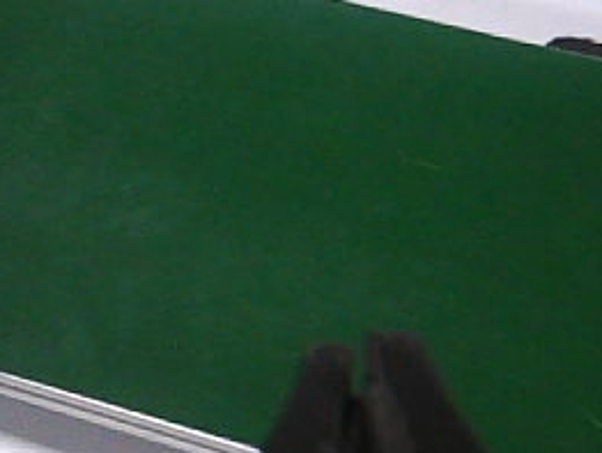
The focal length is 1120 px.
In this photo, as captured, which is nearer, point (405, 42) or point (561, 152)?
point (561, 152)

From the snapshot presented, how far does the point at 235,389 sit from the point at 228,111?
9.0 cm

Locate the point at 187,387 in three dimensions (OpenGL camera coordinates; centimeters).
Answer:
(-3.1, -4.3, -31.4)

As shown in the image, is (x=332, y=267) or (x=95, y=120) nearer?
(x=332, y=267)

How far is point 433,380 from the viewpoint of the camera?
0.334 ft

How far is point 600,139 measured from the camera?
337 mm

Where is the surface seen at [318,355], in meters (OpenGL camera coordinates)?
(0.002, -0.012, -0.109)

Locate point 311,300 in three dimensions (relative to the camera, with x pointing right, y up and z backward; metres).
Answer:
(0.003, -0.021, -0.323)

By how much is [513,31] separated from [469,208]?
0.136 m

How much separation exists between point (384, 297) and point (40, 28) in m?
0.149

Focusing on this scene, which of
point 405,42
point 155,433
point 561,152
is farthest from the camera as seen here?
point 405,42

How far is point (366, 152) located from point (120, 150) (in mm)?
76

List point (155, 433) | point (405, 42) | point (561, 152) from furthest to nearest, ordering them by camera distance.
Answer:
point (405, 42)
point (561, 152)
point (155, 433)

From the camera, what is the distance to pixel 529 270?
321 mm

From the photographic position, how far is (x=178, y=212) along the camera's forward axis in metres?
0.339

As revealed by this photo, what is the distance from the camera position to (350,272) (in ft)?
1.069

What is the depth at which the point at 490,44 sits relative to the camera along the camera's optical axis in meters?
0.356

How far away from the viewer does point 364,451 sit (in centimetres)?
9.3

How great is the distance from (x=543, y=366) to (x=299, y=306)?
0.228 feet

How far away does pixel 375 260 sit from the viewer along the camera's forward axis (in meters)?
0.326

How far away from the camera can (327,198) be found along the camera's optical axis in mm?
337

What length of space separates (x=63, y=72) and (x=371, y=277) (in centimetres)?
12.3
